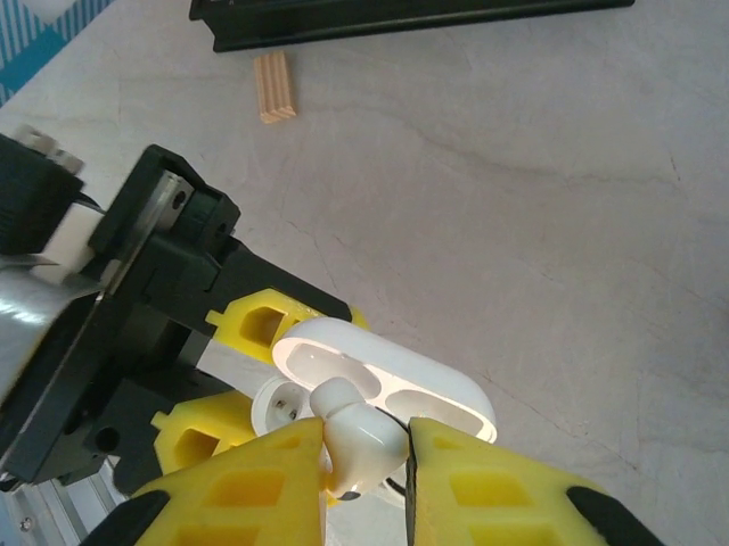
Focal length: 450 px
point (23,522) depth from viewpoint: 344 millimeters.
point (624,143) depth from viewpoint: 314 millimeters.
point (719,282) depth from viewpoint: 279 millimeters.
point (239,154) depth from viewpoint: 386 millimeters.
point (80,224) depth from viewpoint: 116 millimeters.
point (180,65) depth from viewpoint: 427 millimeters.
